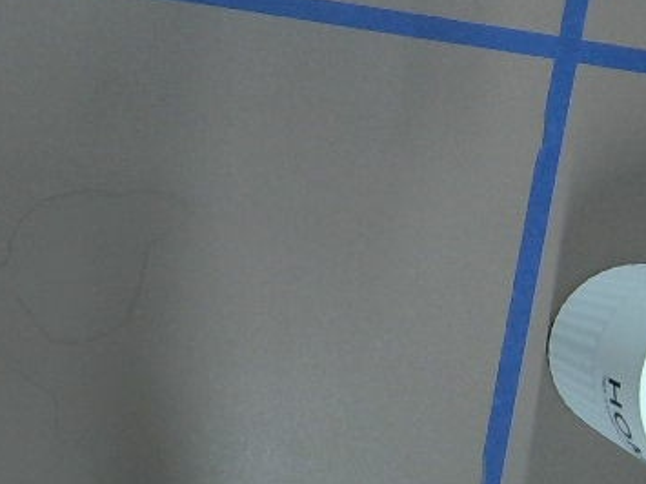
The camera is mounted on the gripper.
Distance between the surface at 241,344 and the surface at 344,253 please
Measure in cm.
6.2 cm.
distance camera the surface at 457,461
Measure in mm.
384 mm.
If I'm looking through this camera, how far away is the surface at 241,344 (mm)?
374 mm.
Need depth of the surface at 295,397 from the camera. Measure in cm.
37.7 cm.
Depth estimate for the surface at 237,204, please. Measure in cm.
37.3 cm.
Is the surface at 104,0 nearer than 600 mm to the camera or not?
Yes.
